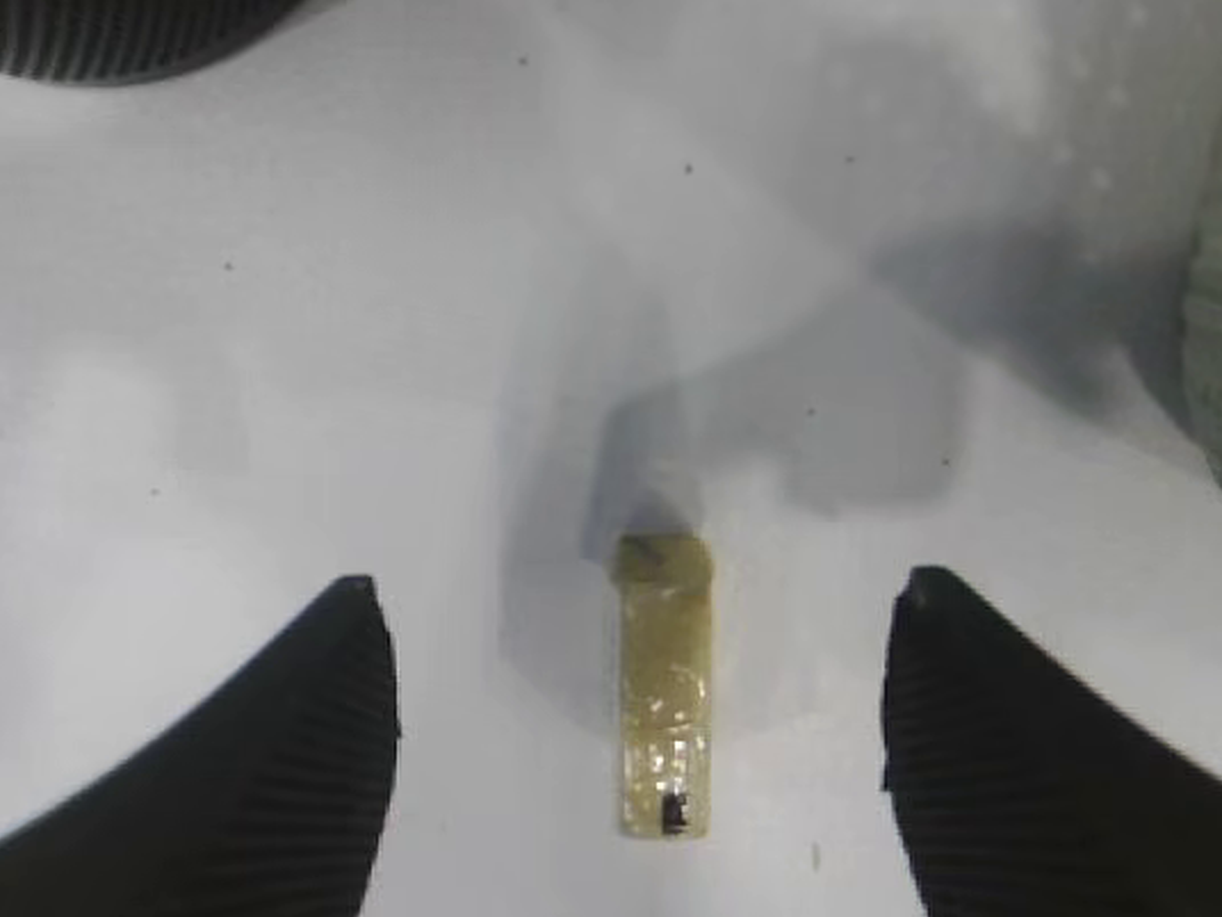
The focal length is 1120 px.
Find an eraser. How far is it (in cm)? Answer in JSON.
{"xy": [666, 687], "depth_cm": 13.5}
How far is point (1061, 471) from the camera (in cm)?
15.3
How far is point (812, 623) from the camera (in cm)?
15.6
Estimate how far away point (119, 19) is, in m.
0.121
